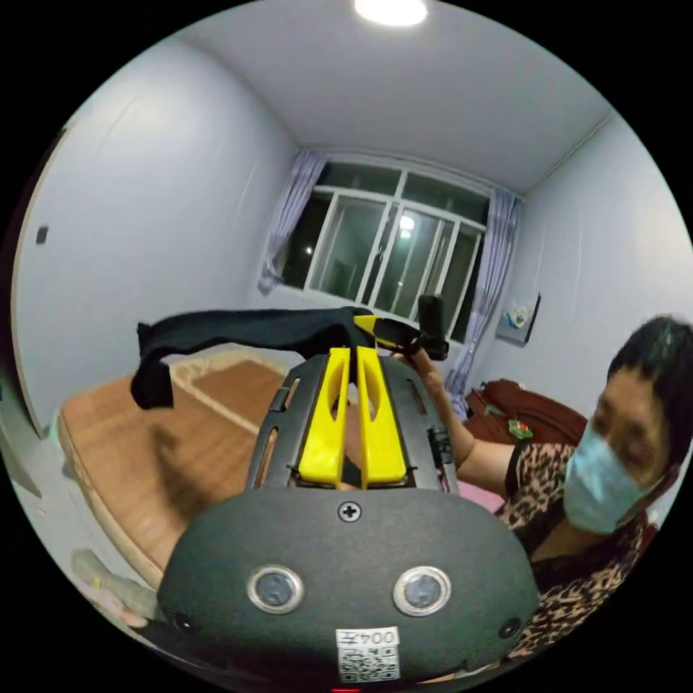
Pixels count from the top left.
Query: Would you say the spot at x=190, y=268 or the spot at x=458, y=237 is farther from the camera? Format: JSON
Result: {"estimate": "spot at x=458, y=237"}
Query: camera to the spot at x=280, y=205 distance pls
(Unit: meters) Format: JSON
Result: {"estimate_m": 2.62}
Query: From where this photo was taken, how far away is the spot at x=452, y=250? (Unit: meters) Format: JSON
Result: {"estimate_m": 2.46}
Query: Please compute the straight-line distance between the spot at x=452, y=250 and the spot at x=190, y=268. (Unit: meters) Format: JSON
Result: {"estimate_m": 3.37}
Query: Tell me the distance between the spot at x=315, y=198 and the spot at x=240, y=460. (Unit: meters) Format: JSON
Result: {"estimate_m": 3.49}
